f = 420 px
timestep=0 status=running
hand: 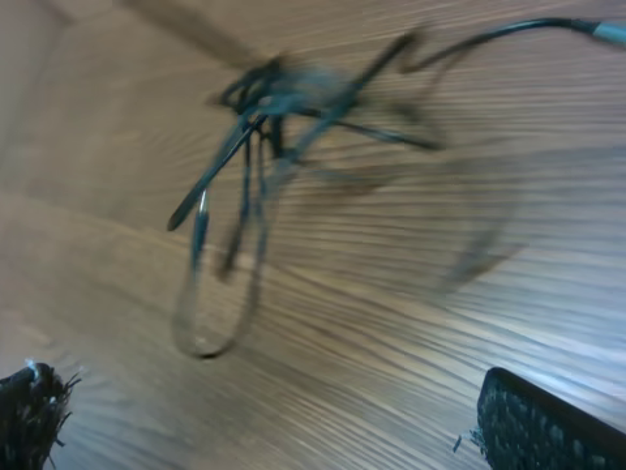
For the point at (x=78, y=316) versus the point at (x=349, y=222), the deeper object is the point at (x=78, y=316).
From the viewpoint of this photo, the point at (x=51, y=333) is 19.5 inches away.
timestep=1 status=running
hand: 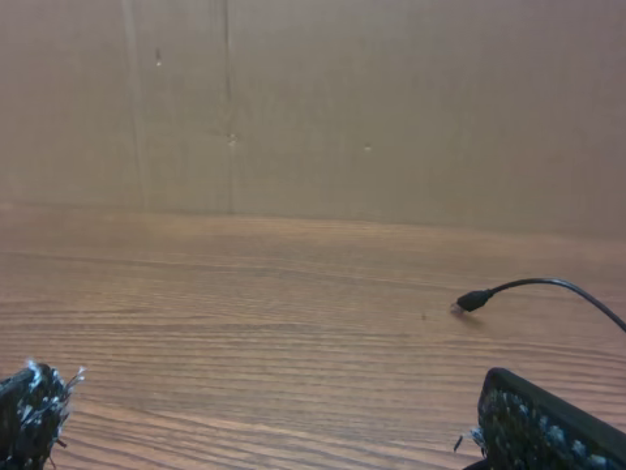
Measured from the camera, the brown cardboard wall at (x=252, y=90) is 22.7 inches away.
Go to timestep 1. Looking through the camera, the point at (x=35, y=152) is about 25.1 inches away.
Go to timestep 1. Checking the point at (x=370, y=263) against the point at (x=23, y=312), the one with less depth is the point at (x=23, y=312).
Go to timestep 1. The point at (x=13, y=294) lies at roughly 17.2 inches from the camera.
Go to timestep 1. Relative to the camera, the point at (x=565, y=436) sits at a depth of 2.9 inches.
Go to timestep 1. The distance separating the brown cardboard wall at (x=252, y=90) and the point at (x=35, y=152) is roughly 14.7 inches.
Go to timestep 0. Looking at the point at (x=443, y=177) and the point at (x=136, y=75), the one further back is the point at (x=136, y=75).
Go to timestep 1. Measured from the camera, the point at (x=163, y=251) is 21.2 inches away.
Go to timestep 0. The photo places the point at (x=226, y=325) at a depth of 14.2 inches.
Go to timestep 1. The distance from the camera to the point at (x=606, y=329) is 16.8 inches.
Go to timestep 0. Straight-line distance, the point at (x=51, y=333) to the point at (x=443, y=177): 19.1 inches.
